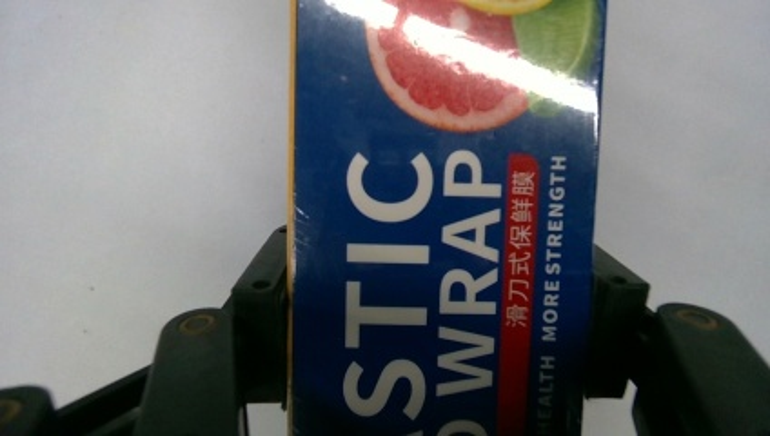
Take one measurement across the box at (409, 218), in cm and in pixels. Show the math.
Real size ≈ 4.6 cm
Endpoints: (291, 218), (592, 218)
Size in the image = 592 - 291 = 301 px
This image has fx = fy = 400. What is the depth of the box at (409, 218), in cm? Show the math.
Distance from the camera = focal length * real size / size in the image = 400 * 4.6 / 301 = 6.1 cm
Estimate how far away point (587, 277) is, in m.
0.061
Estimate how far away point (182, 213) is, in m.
0.121
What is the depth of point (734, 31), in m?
0.119
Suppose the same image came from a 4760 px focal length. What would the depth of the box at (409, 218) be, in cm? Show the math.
Distance from the camera = focal length * real size / size in the image = 4760 * 4.6 / 301 = 72.7 cm
